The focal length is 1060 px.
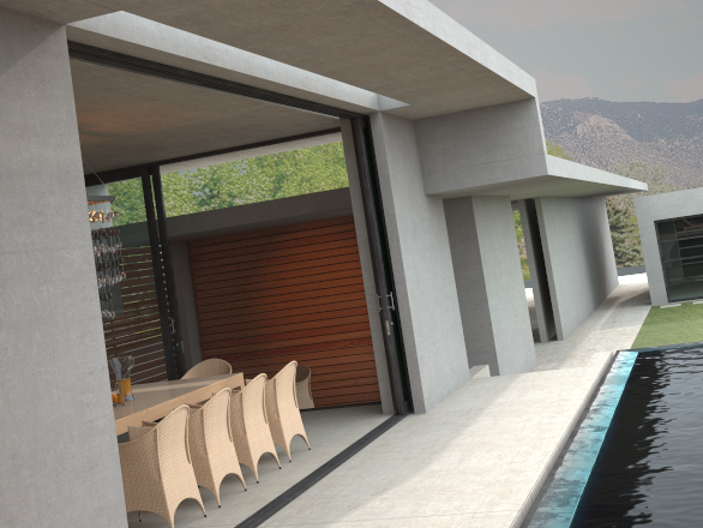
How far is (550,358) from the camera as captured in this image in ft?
63.6

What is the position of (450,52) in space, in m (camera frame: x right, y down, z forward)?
(0.80, -1.70, 8.41)

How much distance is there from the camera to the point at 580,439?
9003 millimetres

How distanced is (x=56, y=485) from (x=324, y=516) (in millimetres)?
2865

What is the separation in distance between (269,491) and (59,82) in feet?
13.8

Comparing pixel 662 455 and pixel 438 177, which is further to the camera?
pixel 438 177

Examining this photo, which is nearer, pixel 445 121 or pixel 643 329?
pixel 445 121

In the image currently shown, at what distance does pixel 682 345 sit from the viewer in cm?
1389

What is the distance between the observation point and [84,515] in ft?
17.6

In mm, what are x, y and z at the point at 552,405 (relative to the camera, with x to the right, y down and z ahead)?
(2007, 1392, 10822)

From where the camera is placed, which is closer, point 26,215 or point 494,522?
point 26,215

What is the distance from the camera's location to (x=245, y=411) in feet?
29.9

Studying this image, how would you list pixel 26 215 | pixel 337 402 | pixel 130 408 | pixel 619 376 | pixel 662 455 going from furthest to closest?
pixel 337 402
pixel 619 376
pixel 130 408
pixel 662 455
pixel 26 215

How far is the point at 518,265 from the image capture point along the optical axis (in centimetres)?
1835

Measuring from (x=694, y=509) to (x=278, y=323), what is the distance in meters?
10.8

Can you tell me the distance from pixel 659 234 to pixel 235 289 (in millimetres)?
14184

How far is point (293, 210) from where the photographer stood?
43.8 feet

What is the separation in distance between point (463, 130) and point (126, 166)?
4.21m

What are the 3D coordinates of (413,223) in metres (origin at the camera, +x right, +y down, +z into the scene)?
(0.70, -0.46, 12.11)

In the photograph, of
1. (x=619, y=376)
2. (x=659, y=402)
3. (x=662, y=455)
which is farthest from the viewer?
(x=619, y=376)

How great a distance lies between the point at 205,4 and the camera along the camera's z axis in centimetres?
572

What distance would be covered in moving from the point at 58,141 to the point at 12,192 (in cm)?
52

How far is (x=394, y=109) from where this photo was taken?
454 inches
